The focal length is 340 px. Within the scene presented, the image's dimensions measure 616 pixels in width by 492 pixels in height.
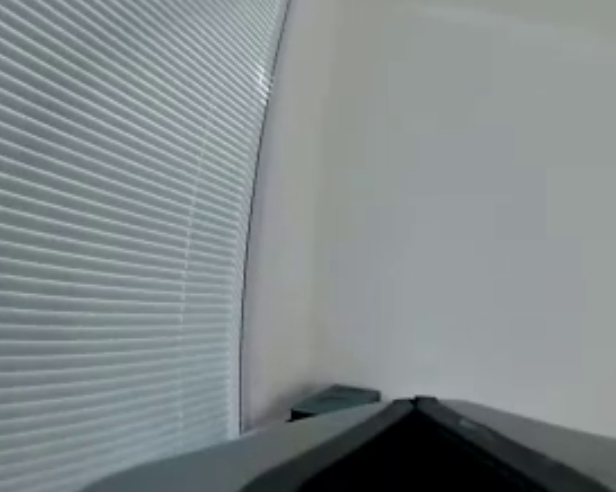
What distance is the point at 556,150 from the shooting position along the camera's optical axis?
741mm

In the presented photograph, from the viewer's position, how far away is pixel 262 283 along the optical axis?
880 millimetres

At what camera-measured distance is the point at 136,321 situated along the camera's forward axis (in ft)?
2.046

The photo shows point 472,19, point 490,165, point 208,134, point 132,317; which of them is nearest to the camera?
point 132,317

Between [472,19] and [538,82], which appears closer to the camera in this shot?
[538,82]

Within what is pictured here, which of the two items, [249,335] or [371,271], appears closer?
[249,335]

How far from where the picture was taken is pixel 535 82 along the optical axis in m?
0.787

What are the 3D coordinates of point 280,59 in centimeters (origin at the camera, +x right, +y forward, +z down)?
(-9.7, 92.4, -52.9)

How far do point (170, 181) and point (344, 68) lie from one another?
2.520ft

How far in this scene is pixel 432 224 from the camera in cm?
89.5

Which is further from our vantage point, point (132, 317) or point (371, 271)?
point (371, 271)

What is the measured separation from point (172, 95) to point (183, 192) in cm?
19.7

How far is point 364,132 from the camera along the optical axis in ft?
3.427

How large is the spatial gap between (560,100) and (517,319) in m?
0.649

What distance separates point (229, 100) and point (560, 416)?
1.145 m

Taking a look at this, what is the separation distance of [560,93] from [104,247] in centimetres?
115.7

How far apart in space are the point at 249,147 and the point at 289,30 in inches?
15.98

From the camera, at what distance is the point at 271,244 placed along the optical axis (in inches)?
35.99

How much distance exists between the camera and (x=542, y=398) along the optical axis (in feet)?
2.242

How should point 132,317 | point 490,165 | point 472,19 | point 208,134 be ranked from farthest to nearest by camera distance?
1. point 472,19
2. point 490,165
3. point 208,134
4. point 132,317

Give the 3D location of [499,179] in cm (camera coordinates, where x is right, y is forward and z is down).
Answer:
(51.4, 81.5, -18.6)

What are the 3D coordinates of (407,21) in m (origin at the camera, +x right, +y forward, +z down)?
(0.310, 1.030, -0.798)

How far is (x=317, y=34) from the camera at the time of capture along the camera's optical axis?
3.495 ft
